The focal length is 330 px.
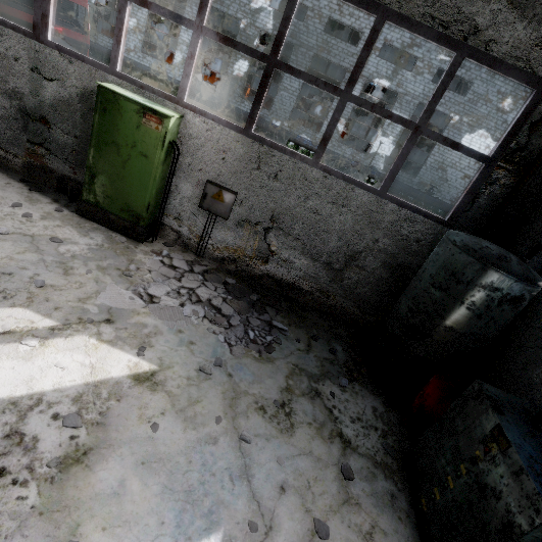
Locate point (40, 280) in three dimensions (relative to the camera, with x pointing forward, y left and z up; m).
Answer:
(4.63, 3.25, -0.12)

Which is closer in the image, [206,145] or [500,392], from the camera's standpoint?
[500,392]

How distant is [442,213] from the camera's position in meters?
25.7

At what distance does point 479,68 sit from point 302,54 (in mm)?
13077

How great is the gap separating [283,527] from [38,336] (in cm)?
344

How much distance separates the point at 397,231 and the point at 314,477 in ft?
13.7

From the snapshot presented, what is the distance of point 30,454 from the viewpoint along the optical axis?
3009 mm

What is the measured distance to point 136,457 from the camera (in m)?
3.32

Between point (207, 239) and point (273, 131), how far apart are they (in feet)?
63.3

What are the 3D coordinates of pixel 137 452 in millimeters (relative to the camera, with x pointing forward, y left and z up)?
(3361, 1336, -1804)

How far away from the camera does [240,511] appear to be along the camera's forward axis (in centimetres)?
329

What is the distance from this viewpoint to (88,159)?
586cm

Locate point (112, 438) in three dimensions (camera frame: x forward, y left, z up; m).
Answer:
(3.38, 1.59, -1.67)

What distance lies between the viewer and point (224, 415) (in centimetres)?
406

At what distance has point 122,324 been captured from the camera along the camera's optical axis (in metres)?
4.61

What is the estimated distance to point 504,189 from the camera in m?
5.36

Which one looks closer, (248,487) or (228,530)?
(228,530)

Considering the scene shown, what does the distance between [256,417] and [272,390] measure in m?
0.53

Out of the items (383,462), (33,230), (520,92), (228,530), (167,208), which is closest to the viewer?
(228,530)

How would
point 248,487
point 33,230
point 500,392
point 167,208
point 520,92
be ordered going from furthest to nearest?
1. point 520,92
2. point 167,208
3. point 33,230
4. point 500,392
5. point 248,487

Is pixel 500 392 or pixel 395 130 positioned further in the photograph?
pixel 395 130

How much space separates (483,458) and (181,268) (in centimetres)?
515

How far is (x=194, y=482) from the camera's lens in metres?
3.35
